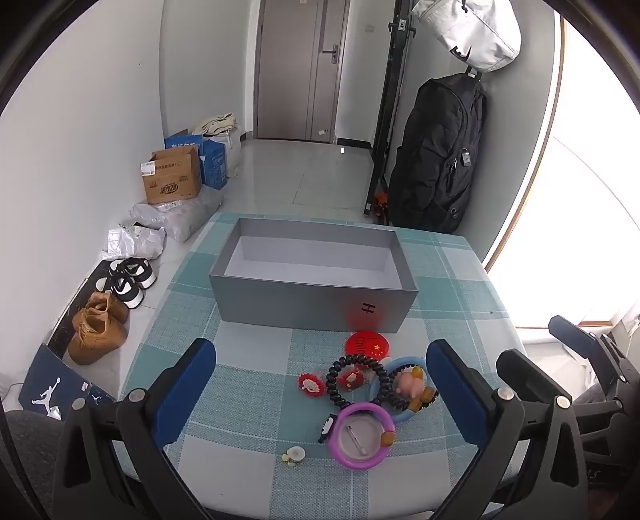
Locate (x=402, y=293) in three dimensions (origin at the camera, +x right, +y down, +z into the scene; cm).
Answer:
(7.0, 1.7, 20.0)

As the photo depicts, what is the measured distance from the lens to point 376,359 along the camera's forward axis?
20.7cm

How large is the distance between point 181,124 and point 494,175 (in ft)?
5.16

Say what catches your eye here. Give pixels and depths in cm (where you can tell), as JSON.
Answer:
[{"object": "small pale earring", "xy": [293, 455], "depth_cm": 13.9}, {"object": "black backpack", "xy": [436, 160], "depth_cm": 45.4}, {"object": "red round badge", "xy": [368, 343], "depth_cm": 22.2}, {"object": "purple ring", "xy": [360, 436]}, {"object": "open grey box", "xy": [316, 304], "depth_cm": 21.0}, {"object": "blue ring", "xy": [399, 364]}]

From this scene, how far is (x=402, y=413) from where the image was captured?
0.512 feet

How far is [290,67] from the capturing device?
5.658 feet

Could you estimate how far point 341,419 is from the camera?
156 millimetres

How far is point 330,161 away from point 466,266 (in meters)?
1.78

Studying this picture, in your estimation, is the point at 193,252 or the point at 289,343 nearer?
the point at 289,343

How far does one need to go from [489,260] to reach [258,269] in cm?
47.2

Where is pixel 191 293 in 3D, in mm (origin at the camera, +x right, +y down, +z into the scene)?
(-142, 23, 249)

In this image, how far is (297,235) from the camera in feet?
0.90

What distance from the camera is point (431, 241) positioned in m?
0.37

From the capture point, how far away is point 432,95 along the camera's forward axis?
41.8cm

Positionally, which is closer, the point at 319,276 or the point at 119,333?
the point at 319,276

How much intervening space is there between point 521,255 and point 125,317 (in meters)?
1.15

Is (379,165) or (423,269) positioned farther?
(379,165)

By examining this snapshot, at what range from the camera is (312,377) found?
0.18 metres
